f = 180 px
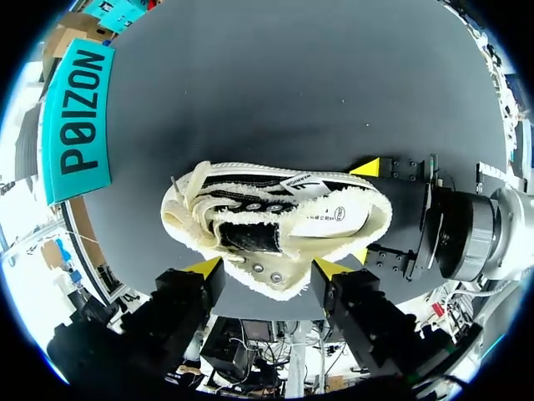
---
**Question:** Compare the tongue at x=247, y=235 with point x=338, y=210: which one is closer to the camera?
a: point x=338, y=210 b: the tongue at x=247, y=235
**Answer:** b

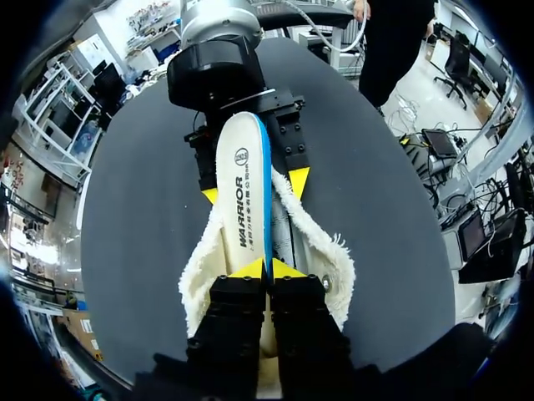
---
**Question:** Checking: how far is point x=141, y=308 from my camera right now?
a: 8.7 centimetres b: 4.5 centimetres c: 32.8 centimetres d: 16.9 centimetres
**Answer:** d

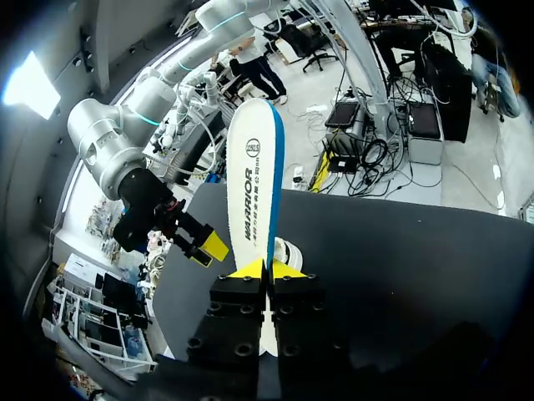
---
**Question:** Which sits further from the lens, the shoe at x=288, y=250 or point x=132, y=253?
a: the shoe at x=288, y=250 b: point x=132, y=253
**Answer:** b

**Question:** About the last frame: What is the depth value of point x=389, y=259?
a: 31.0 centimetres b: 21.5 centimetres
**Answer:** b

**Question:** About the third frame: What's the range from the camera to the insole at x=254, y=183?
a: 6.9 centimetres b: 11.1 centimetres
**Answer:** b

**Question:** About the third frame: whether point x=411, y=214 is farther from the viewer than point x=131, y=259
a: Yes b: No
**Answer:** b

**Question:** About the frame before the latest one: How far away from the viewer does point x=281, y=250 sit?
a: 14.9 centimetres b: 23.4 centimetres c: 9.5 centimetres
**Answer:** a

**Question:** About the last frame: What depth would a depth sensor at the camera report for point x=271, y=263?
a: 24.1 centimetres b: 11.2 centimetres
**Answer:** b

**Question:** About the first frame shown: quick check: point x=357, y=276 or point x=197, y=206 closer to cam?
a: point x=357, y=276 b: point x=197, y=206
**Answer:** a

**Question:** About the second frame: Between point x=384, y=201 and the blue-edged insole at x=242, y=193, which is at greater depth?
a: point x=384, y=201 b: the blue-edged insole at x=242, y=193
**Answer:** a

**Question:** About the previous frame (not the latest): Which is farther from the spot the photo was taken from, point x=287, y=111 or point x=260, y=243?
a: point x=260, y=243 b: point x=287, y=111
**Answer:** b

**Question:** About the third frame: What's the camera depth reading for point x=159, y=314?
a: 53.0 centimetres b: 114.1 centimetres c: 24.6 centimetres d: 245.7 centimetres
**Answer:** a

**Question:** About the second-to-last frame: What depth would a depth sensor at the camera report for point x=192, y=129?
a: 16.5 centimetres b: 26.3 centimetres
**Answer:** b

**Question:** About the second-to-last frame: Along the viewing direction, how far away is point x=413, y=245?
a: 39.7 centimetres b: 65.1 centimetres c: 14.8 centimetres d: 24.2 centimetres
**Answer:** c

